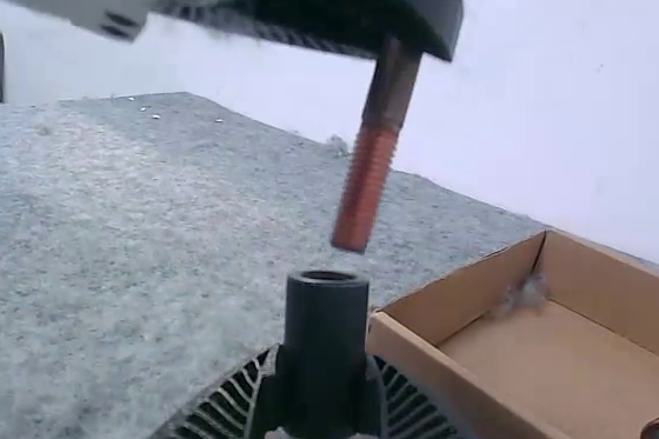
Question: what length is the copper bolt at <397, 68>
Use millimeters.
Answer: I make the copper bolt at <397, 68> about 39 mm.

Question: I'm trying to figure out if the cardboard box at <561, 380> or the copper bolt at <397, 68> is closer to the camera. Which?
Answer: The copper bolt is nearer the lens.

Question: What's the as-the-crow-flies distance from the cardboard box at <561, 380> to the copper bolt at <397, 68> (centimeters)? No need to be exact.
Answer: Around 21 cm, point to point.

